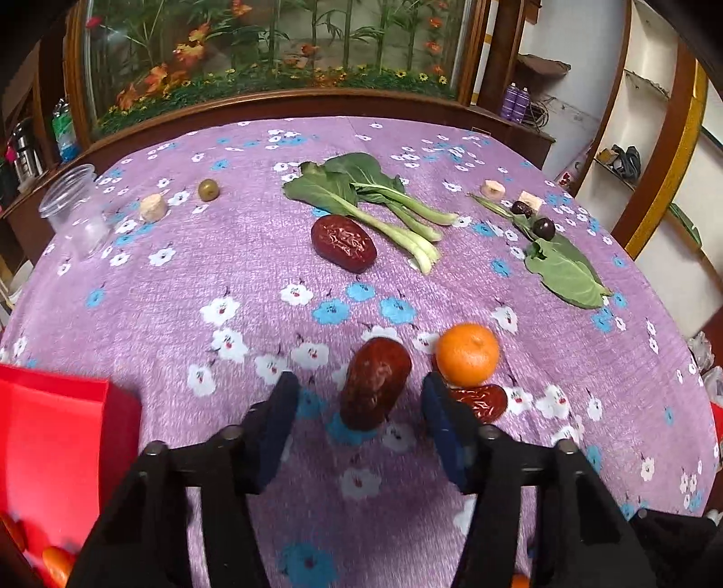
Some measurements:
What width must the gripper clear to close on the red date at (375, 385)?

2.7cm

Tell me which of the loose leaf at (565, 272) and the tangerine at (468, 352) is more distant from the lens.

the loose leaf

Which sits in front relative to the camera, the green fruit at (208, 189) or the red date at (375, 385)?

the red date

